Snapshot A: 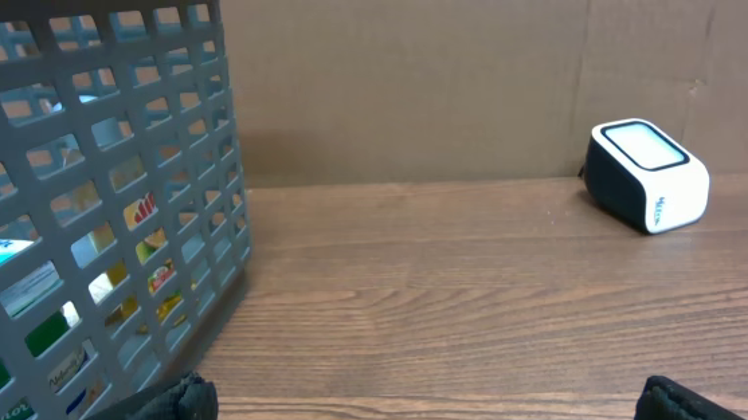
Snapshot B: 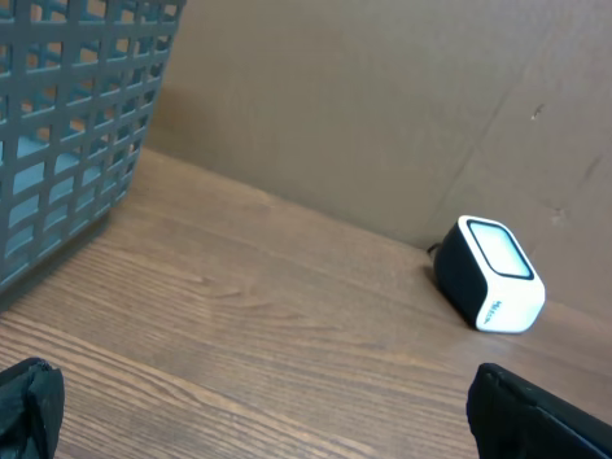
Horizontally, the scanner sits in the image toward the right.
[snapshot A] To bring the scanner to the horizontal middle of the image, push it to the left.
